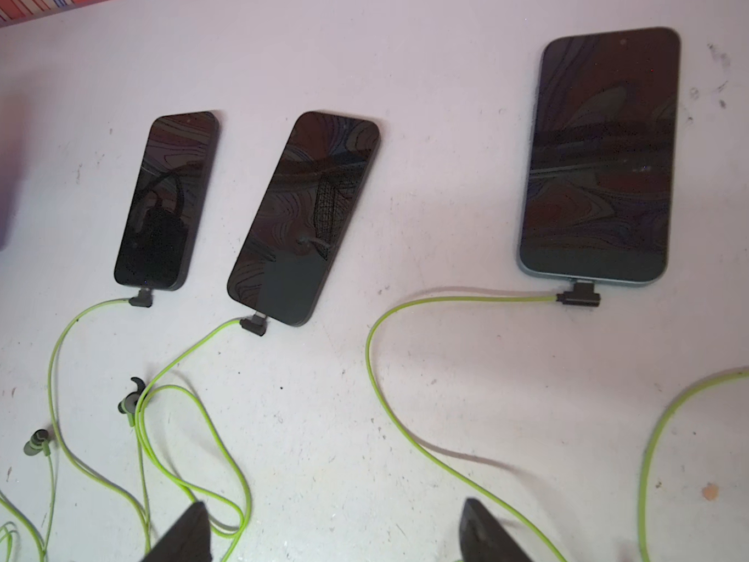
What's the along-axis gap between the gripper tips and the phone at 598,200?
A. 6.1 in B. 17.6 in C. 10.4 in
A
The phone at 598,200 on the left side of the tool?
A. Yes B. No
B
